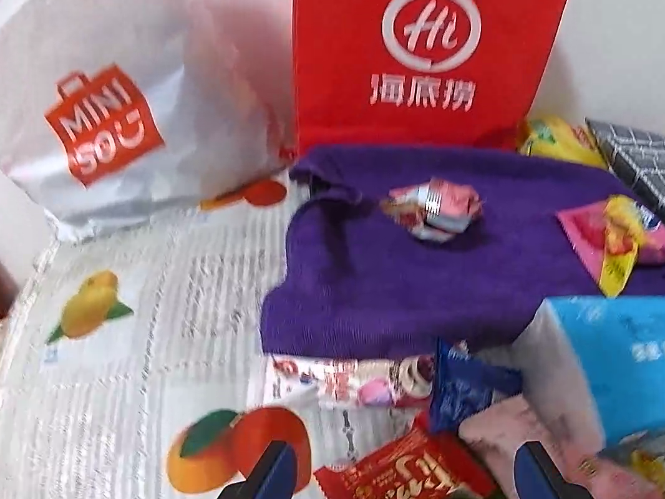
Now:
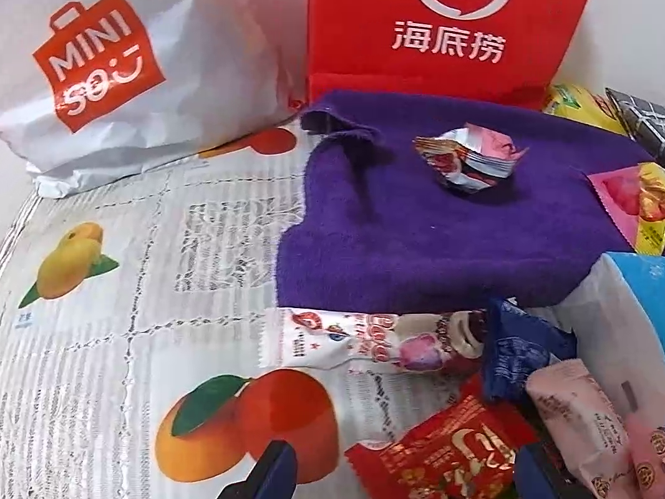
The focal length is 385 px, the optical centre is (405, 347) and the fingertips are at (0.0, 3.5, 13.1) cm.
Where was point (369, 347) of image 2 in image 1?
[333, 389]
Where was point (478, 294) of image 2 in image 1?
[432, 340]
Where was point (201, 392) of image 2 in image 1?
[203, 422]
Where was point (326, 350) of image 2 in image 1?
[298, 393]
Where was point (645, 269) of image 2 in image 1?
[582, 314]
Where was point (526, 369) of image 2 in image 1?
[467, 407]
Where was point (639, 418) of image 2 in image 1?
[572, 447]
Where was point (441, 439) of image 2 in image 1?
[388, 464]
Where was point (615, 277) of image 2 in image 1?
[553, 323]
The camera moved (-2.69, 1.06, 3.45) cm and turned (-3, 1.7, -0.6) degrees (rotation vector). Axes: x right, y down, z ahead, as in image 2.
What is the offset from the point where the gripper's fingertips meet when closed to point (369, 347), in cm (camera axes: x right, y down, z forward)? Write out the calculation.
Same point in image 1: (333, 389)
Lens distortion: small
Corrected for the turn = (333, 389) rotated by (3, -1.7, 0.6) degrees = (321, 368)
Shift in x = 321 - 369 = -48 px
Pixels from centre = 321 - 405 = -84 px
Depth = (focal length * move right - pixels from centre * move ahead) / shift = (385 * (-2.69) - (-84) * 3.45) / (-48) = (-1035.65 - (-289.8)) / (-48) = -745.85 / (-48) = 15.5 cm
Right of the camera = (x - centre x) * depth / focal length = (369 - 405) * 15.5 / 385 = -1.4 cm
Down from the camera = (y - centre y) * depth / focal length = (347 - 347) * 15.5 / 385 = 0.0 cm
From the fingertips = (right, down, depth) - fingertips = (-1.4, 0.0, 15.5) - (0.0, 3.5, 13.1) = (-1.4, -3.5, 2.4) cm
Between the fingers? no
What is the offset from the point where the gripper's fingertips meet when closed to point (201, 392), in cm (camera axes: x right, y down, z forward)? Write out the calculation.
Same point in image 1: (203, 422)
Lens distortion: too large to triangulate
Depth by eye: about 15.3 cm
Right of the camera: about -9.1 cm
Down from the camera: about 2.0 cm
From the fingertips = (right, down, depth) - fingertips = (-9.1, 2.0, 15.3) - (0.0, 3.5, 13.1) = (-9.1, -1.5, 2.2) cm
Between the fingers? no
